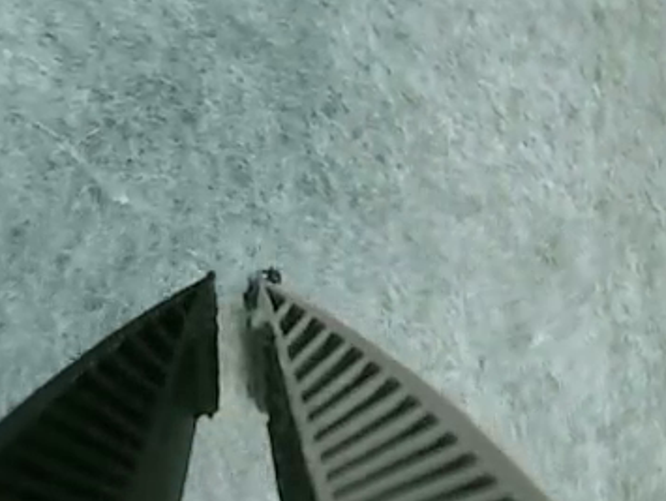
The point at <246, 122> lies at roughly 187 millimetres from the camera.
The vector from the point at <246, 122> to the point at <15, 348> has a length of 68 millimetres.
Of the point at <94, 98> and the point at <181, 421>, the more remote from the camera is the point at <94, 98>.
The z-distance from the camera to the point at <42, 188> is 163 millimetres.
The camera is separated from the point at <15, 348> by 158 millimetres.
As the crow flies, the point at <42, 188> to the point at <77, 451> is 81 millimetres.
Looking through the camera, the point at <149, 34> is about 177 millimetres away.
